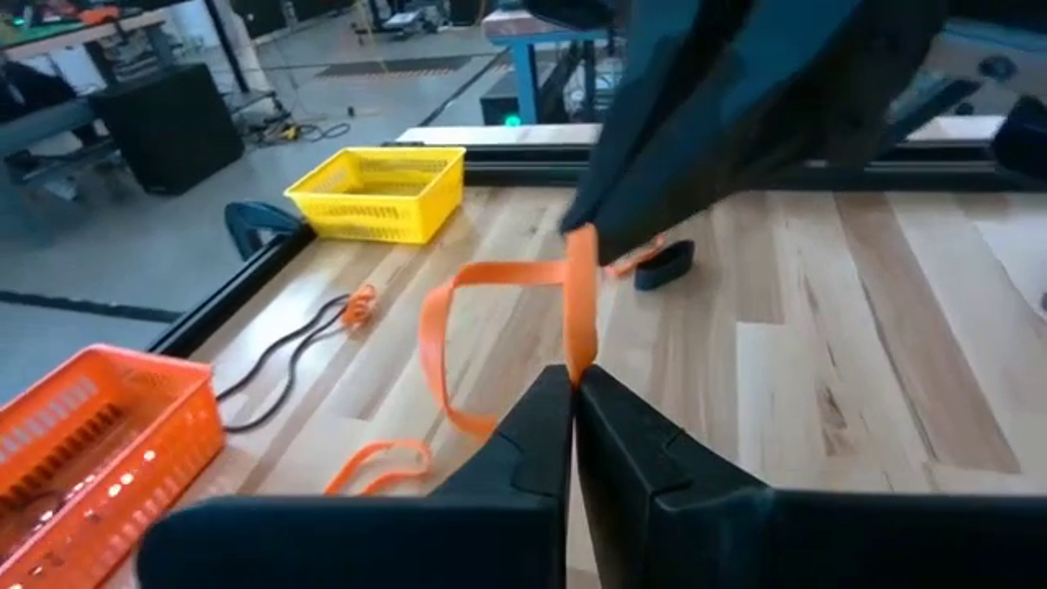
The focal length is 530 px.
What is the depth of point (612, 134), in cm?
11.6
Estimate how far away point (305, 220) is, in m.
0.53
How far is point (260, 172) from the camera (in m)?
3.14
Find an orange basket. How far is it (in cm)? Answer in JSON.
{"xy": [110, 431], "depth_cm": 35.0}
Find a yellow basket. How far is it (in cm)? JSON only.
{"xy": [390, 174], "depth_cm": 58.5}
